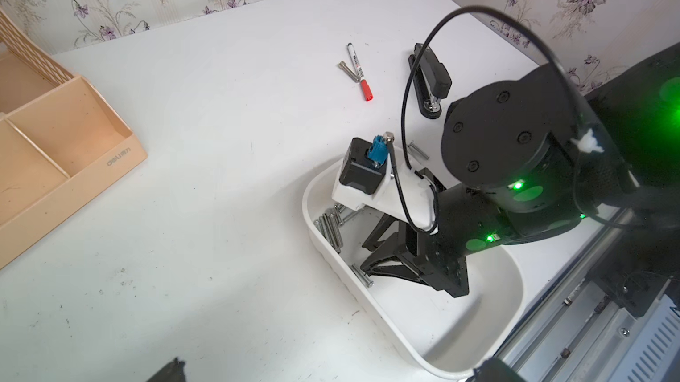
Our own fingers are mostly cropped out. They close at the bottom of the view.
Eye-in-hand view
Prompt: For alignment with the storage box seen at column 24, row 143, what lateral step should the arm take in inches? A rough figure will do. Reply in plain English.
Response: For the storage box seen at column 24, row 143: 13 inches to the left.

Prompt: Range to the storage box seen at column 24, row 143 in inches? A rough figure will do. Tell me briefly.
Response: Roughly 13 inches.

